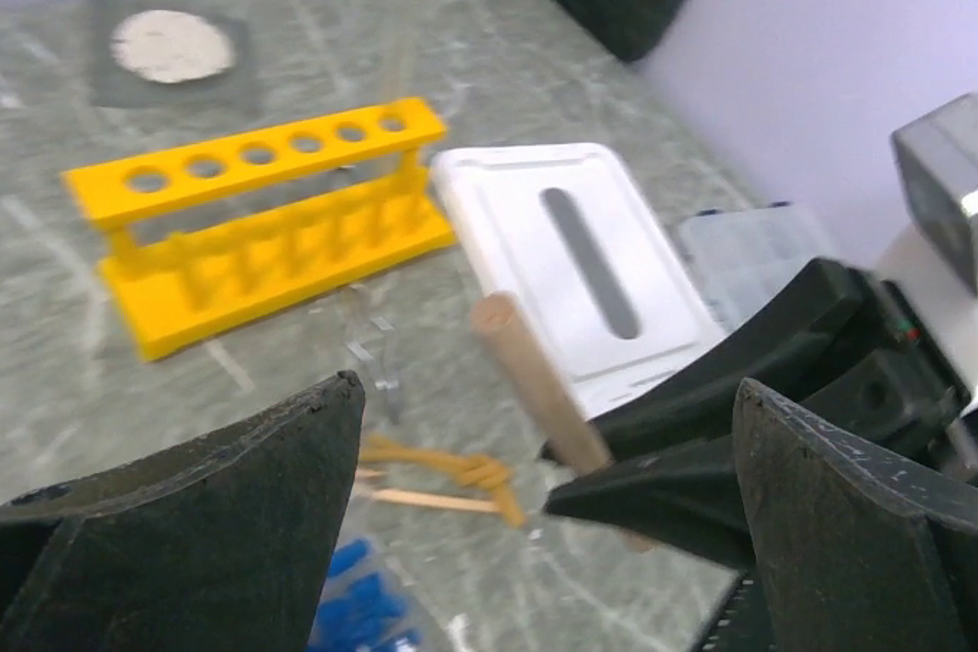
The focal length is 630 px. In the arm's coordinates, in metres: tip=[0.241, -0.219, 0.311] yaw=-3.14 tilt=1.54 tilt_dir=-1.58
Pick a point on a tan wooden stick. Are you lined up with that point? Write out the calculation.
Tan wooden stick: pixel (499, 325)
Spot straight below the gripper: (368, 607)
Error right in the picture: about -0.012 m (as if seen from straight overhead; perspective puts the point's pixel right of the landing spot)
Error up in the picture: about 0.018 m
Picture right, in the arm's axes = (cos(yaw), sin(yaw)) = (cos(-3.14), sin(-3.14)) = (-1.000, -0.002)
Picture up, in the arm's axes = (-sin(yaw), cos(yaw)) = (0.002, -1.000)
Move = error right * picture right + error up * picture up = -0.012 * (-1.000, -0.002) + 0.018 * (0.002, -1.000) = (0.012, -0.018) m
Target = tip + move = (0.241, -0.219) + (0.012, -0.018) = (0.253, -0.237) m
Distance to move = sqrt(0.012^2 + (-0.018)^2) = 0.022 m
Lined up (within 0.02 m)? 0.022 >= 0.02, so no
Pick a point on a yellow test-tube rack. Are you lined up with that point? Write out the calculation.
Yellow test-tube rack: pixel (202, 282)
Spot straight below the gripper: (368, 607)
Error right in the picture: about -0.147 m
Error up in the picture: about 0.184 m
Picture right, in the arm's axes = (cos(yaw), sin(yaw)) = (cos(-3.14), sin(-3.14)) = (-1.000, -0.002)
Picture up, in the arm's axes = (-sin(yaw), cos(yaw)) = (0.002, -1.000)
Move = error right * picture right + error up * picture up = -0.147 * (-1.000, -0.002) + 0.184 * (0.002, -1.000) = (0.147, -0.184) m
Target = tip + move = (0.241, -0.219) + (0.147, -0.184) = (0.388, -0.403) m
Distance to move = sqrt(0.147^2 + (-0.184)^2) = 0.236 m
Lined up (within 0.02 m)? 0.236 >= 0.02, so no
